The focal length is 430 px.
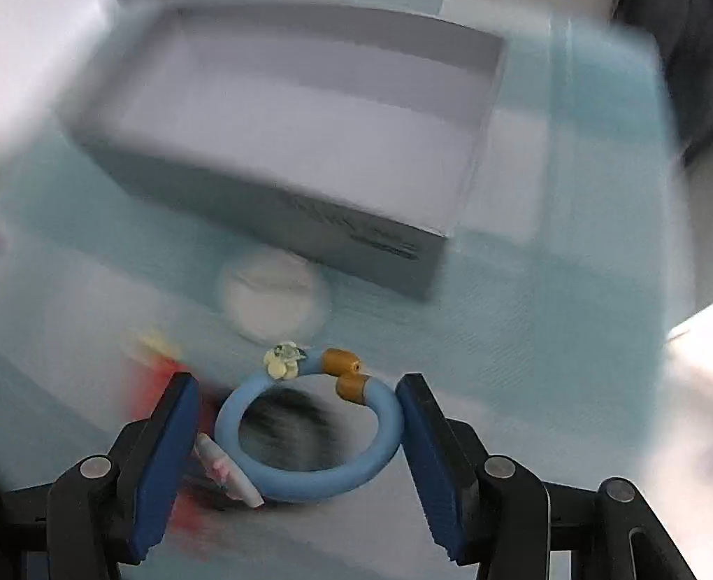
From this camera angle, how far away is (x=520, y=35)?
0.219 meters

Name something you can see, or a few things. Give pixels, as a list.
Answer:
- blue bracelet (378, 455)

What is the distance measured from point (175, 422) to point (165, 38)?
0.214 m

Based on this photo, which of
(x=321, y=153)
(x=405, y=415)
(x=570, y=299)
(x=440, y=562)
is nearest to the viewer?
(x=405, y=415)

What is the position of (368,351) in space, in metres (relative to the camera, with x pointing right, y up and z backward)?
(0.005, -0.024, -0.169)

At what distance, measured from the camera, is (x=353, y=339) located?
0.560ft

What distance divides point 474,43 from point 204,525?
222 mm

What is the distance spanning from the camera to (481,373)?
0.161 meters

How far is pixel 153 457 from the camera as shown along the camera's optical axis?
7.1 centimetres

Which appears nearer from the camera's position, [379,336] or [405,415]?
[405,415]

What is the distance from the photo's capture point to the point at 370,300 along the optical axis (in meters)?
0.176

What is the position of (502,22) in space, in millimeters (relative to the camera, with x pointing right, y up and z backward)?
(99, 166, -224)

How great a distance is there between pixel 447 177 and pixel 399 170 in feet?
0.073

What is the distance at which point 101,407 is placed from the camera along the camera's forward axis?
16.8 centimetres

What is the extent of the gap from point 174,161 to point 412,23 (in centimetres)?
11.2

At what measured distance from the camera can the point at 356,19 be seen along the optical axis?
16.4cm

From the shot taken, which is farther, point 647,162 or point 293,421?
point 647,162

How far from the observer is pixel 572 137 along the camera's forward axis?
0.630ft
